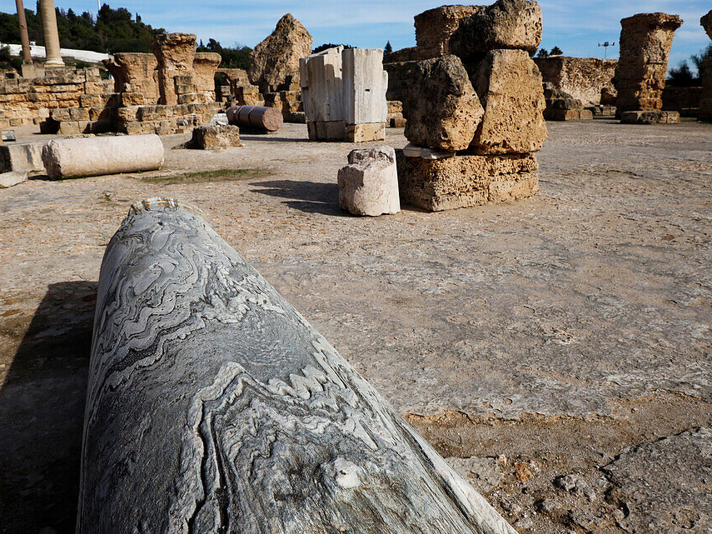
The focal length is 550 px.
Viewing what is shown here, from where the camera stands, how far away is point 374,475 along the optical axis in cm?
106

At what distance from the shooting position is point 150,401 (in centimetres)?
129

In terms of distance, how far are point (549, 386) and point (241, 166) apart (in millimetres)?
7449

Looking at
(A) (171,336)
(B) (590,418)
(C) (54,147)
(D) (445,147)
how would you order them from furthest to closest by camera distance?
(C) (54,147)
(D) (445,147)
(B) (590,418)
(A) (171,336)

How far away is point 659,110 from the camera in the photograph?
1688 cm

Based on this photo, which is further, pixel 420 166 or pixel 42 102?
pixel 42 102

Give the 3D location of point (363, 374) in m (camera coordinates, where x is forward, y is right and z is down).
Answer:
(2.51, 0.03, 0.49)

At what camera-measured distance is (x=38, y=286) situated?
3738mm

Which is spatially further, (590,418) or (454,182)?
(454,182)

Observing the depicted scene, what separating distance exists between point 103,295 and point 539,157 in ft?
27.9

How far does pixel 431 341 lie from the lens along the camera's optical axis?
2.85 m

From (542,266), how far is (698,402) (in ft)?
5.99

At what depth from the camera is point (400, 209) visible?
19.1ft

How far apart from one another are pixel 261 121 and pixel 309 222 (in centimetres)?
995

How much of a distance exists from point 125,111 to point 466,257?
1283 centimetres

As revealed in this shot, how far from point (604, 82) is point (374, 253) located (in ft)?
70.0

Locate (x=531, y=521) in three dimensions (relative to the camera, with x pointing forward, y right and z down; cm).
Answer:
(165, 54, 78)

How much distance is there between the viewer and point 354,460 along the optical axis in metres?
1.08

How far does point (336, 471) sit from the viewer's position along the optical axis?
103 cm

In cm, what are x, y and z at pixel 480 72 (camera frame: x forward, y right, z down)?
(560, 127, -199)

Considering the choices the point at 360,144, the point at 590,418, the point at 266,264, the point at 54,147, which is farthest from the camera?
the point at 360,144

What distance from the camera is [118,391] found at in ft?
4.71

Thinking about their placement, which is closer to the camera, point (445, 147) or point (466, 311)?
point (466, 311)
